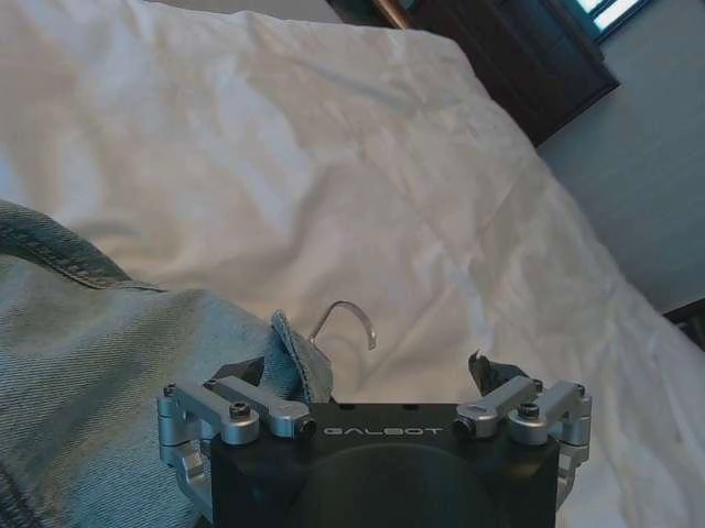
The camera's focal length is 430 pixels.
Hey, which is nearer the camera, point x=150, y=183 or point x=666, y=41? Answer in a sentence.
Point x=150, y=183 is nearer the lens.
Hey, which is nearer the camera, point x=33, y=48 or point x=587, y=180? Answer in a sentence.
Point x=33, y=48 is nearer the lens.
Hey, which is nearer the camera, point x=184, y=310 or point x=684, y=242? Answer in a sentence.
Point x=184, y=310 is nearer the lens.
